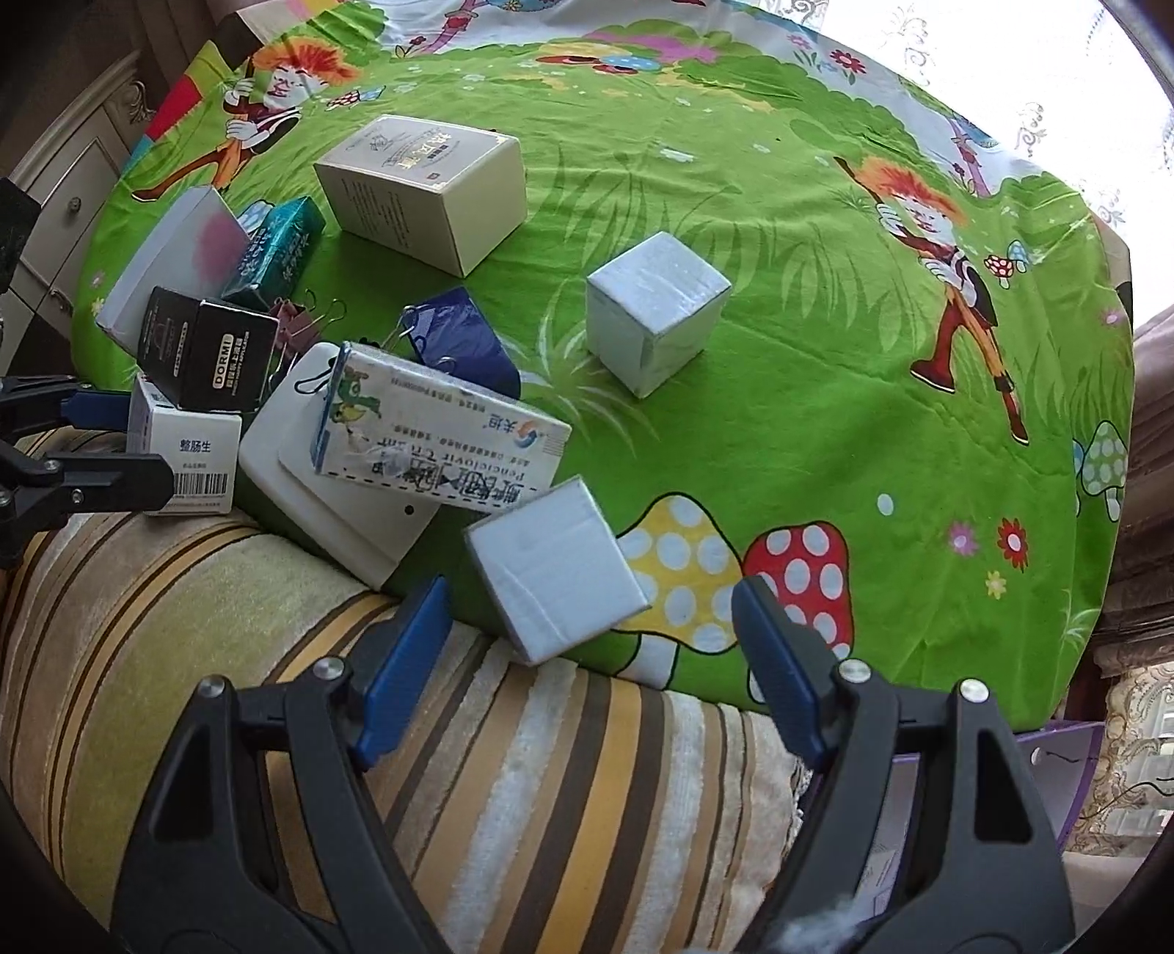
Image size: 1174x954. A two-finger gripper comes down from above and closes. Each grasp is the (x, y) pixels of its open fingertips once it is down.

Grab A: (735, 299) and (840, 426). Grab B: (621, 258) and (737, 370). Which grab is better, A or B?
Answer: B

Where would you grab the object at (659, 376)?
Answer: [[543, 327], [748, 335]]

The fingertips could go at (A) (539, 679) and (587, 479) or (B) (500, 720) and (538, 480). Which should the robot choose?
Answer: A

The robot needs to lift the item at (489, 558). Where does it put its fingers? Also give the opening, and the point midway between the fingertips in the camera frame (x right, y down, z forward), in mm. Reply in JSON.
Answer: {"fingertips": [[473, 616], [638, 537]], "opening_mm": 58, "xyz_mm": [-12, 38, 137]}

